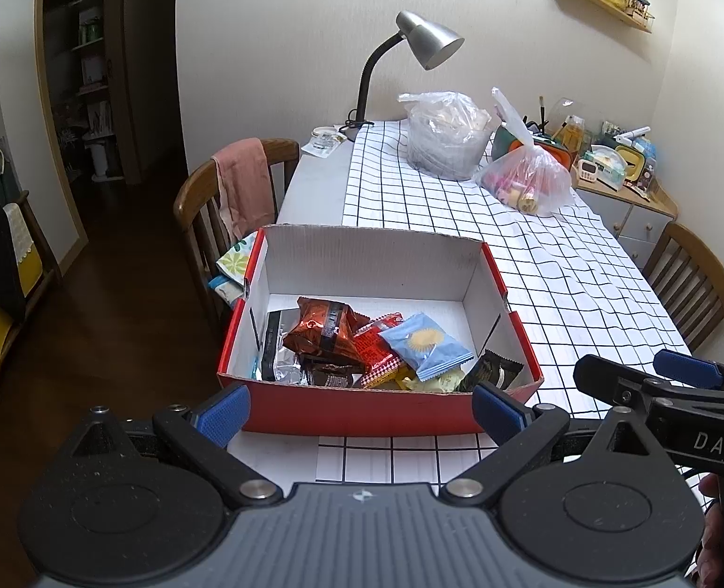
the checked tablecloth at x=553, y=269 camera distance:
58.3 cm.
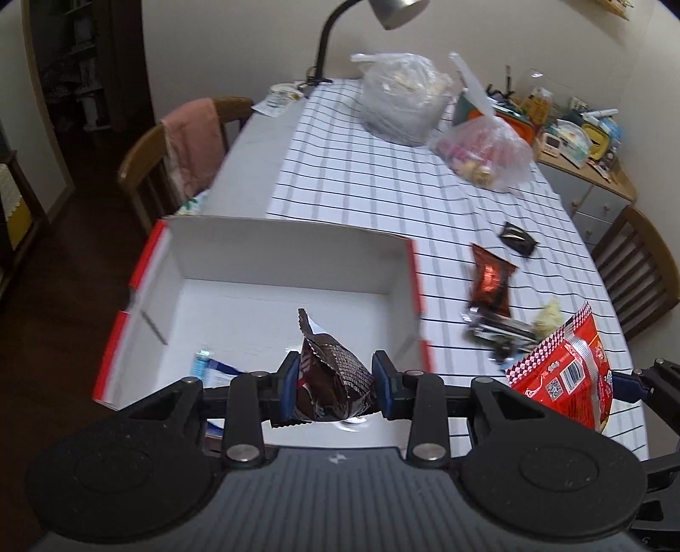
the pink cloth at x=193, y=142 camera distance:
67.5 cm.
